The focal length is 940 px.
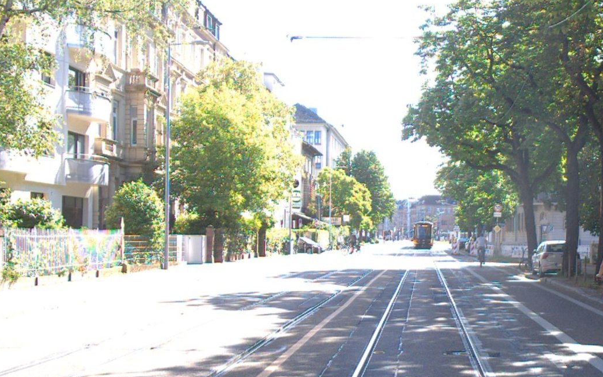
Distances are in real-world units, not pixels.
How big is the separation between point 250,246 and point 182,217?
506cm

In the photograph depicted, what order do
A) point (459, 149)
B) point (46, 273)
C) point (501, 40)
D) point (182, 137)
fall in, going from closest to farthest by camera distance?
1. point (46, 273)
2. point (501, 40)
3. point (459, 149)
4. point (182, 137)

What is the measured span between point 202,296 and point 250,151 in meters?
27.4

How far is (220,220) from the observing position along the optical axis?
51.2 metres

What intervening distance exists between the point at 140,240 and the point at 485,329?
22.4 metres

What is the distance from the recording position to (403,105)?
4702cm

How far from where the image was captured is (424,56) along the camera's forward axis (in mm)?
34067

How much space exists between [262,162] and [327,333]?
3714 centimetres

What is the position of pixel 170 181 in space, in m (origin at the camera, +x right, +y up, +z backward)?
(-7.83, 0.35, -57.89)

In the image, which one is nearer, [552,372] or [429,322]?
[552,372]

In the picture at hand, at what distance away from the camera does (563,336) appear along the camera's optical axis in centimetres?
1471

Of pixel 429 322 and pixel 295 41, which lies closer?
pixel 429 322

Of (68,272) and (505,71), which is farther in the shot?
(505,71)

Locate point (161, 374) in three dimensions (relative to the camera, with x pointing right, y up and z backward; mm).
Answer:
(-1573, -2000, -10715)

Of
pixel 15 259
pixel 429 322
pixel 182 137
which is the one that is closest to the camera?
pixel 429 322

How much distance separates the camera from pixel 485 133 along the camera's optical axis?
45.9 meters

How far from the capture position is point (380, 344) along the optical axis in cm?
1357

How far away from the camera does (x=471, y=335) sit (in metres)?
15.1

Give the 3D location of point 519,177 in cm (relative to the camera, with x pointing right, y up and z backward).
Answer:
(1109, 59, -4693)

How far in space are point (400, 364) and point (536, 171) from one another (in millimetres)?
41891

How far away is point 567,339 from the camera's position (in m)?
14.4

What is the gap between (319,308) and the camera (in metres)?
20.4

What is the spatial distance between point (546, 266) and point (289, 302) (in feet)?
61.4
